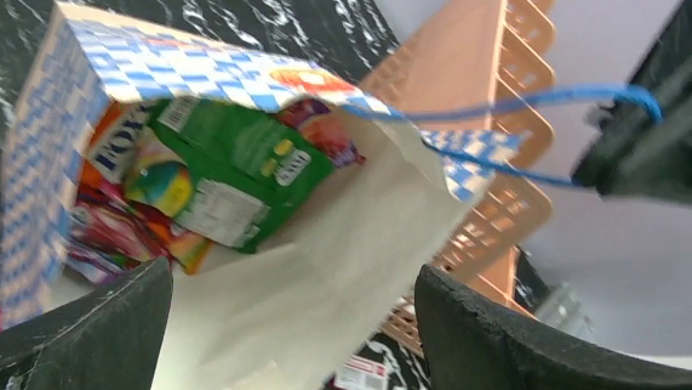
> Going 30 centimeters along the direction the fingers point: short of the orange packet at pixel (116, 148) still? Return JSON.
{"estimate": false}
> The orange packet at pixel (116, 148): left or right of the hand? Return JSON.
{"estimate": "left"}
